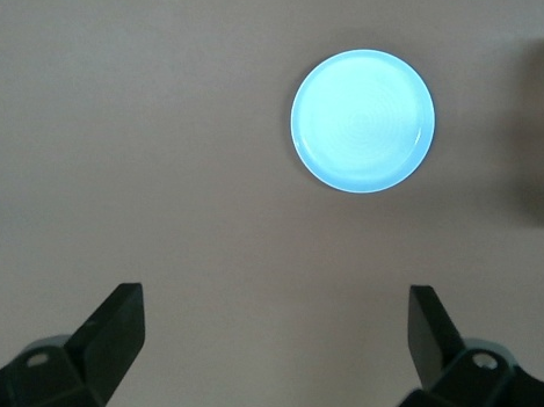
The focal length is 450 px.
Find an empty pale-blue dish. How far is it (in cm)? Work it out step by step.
Location: (363, 122)
Opposite edges: (290, 121), (434, 121)
Span in pixels = 434 − 290 = 144 px
True span ≈ 18.7 cm
Distance from the camera = focal length × true span / span in pixels = 450 × 18.7 / 144 = 58.4 cm
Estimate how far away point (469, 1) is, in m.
0.583
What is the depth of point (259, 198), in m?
0.611
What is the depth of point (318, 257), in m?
0.622
